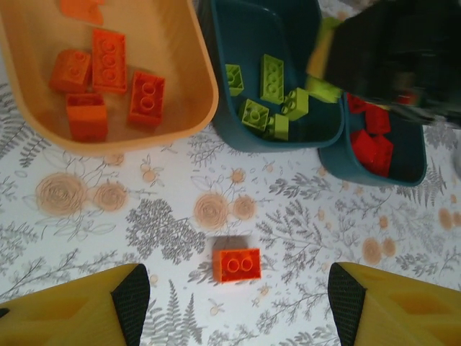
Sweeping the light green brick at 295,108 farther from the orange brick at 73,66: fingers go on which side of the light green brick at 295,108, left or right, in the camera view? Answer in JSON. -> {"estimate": "left"}
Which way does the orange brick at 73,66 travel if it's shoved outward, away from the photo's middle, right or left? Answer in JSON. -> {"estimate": "left"}
